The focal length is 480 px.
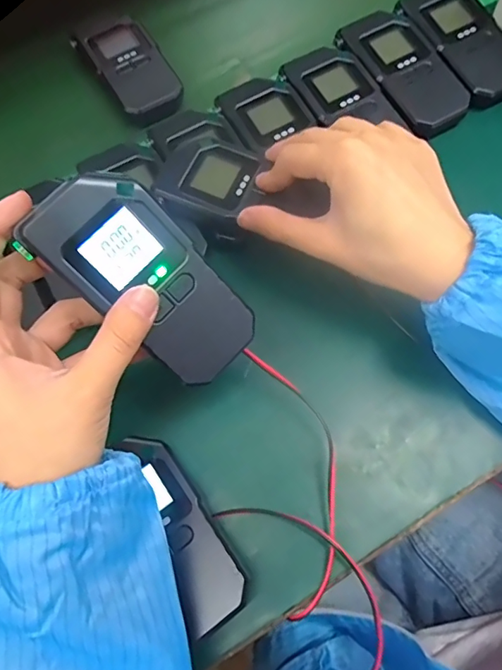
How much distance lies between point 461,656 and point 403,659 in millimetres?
63

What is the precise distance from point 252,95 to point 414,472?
298 millimetres

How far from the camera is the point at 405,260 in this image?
267 mm

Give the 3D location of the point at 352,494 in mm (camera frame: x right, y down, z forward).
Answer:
(64, 100, 305)

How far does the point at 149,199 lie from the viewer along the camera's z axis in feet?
0.767

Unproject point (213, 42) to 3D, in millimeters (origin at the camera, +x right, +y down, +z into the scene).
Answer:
(-39, -308, 511)

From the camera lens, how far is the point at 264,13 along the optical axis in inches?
19.99

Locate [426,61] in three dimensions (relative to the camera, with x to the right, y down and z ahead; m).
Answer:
(0.139, -0.217, 0.383)

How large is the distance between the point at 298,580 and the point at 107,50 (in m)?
0.432

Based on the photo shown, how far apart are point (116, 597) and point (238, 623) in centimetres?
9.7

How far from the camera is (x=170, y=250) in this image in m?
0.242

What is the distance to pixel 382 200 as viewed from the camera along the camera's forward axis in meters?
0.260

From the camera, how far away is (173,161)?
13.44 inches

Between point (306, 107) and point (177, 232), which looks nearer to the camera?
point (177, 232)

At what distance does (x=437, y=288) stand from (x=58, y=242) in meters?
0.198

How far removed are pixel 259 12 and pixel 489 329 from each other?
0.441 m

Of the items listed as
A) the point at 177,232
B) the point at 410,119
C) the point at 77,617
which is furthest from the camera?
the point at 410,119

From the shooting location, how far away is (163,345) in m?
0.246

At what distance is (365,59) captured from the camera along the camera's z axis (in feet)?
1.266

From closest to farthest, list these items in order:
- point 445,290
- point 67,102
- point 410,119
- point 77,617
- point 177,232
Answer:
point 77,617 < point 177,232 < point 445,290 < point 410,119 < point 67,102

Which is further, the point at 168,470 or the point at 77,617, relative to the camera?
the point at 168,470

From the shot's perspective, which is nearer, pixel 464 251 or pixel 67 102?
pixel 464 251

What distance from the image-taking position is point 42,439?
0.677 ft
